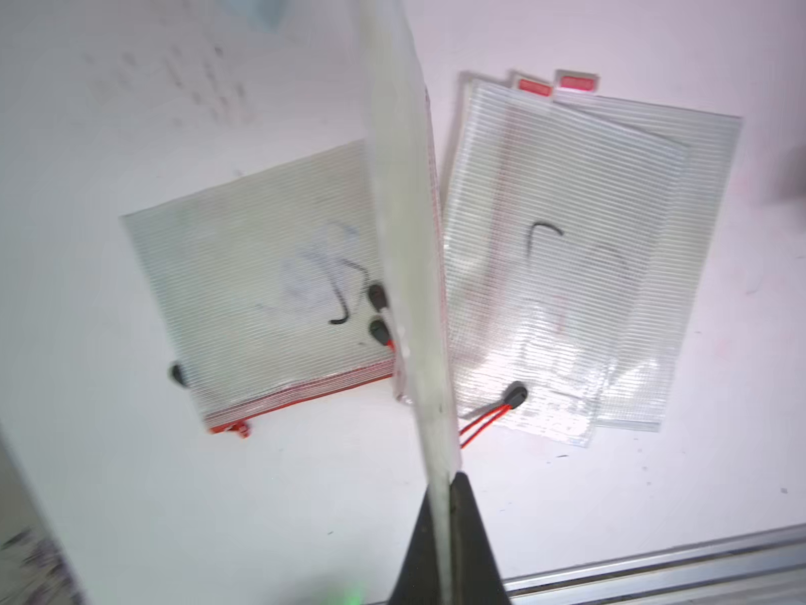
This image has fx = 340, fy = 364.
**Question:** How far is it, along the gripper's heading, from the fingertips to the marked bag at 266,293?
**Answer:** Counting only the direction the gripper points, the marked bag at 266,293 is ahead of the jaw tips by 19.0 cm.

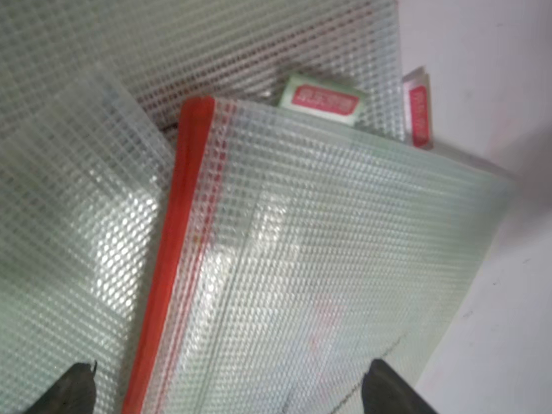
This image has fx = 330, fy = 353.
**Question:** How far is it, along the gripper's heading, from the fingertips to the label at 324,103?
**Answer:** Counting only the direction the gripper points, the label at 324,103 is ahead of the jaw tips by 5.7 cm.

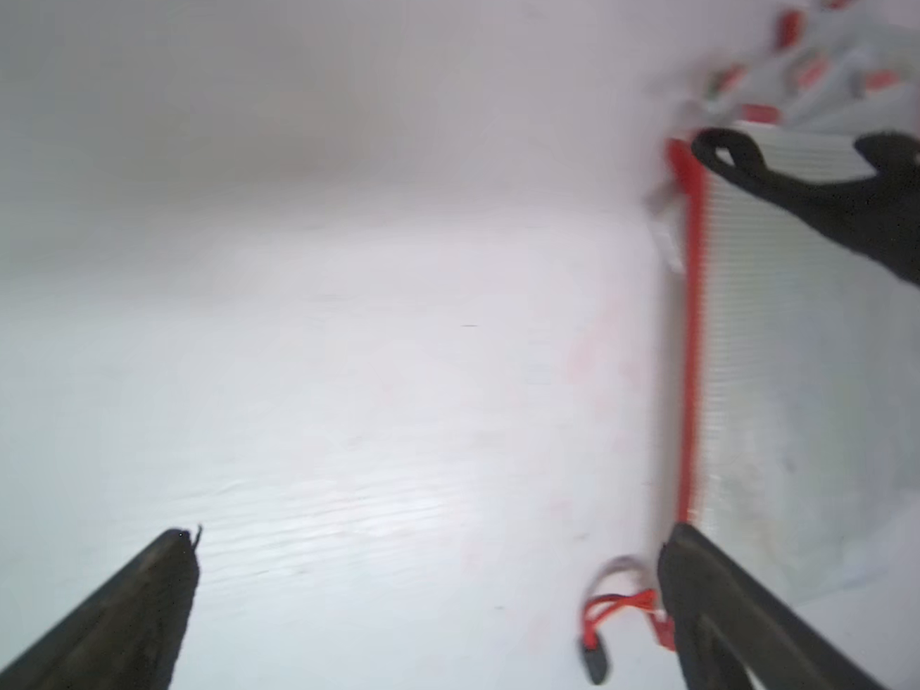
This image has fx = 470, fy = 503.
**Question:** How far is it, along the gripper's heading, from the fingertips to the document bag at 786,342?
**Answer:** Counting only the direction the gripper points, the document bag at 786,342 is ahead of the jaw tips by 15.8 cm.

